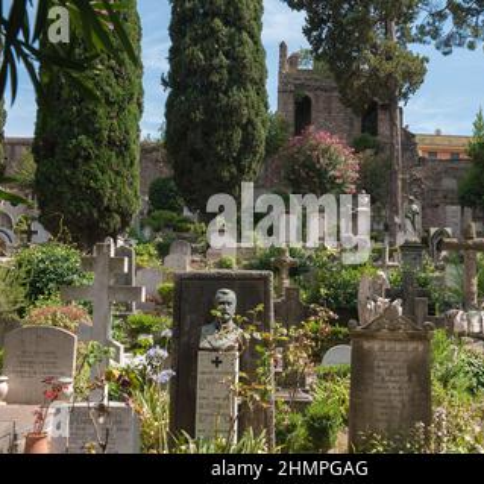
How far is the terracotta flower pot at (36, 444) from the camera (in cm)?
592.2
